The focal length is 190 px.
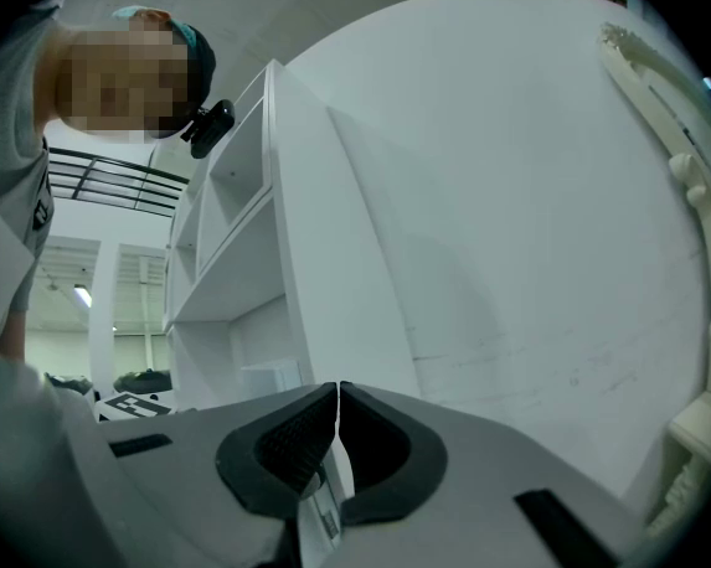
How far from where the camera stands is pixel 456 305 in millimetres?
296

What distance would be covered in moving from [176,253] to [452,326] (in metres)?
0.942

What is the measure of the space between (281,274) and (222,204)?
26.1cm

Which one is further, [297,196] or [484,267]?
[484,267]

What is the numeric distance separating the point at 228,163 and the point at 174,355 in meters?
0.659

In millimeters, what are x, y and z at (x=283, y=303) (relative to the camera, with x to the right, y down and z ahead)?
(-211, 57, 526)

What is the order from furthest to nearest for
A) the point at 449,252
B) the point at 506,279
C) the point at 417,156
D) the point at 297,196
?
the point at 417,156 > the point at 449,252 > the point at 506,279 > the point at 297,196

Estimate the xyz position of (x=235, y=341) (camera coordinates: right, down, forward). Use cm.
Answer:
(-49.1, 23.9, 66.4)

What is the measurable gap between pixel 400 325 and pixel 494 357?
0.543 ft

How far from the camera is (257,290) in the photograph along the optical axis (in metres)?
0.439

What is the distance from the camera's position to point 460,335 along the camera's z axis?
28.6 centimetres

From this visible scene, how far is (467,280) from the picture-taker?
11.46 inches

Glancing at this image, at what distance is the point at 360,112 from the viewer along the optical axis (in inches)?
17.67

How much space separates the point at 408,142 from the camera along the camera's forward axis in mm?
364

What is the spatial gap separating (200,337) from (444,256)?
2.699 ft

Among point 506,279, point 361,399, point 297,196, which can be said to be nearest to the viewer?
point 361,399

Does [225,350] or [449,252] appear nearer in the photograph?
[449,252]

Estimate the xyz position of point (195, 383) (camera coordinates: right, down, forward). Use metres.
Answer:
(-0.574, 0.366, 0.495)

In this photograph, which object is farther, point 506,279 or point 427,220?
point 427,220

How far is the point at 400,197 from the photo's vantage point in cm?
36.7

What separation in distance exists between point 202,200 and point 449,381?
67.4 cm

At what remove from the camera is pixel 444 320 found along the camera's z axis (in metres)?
0.303

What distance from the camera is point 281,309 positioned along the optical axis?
0.529 m
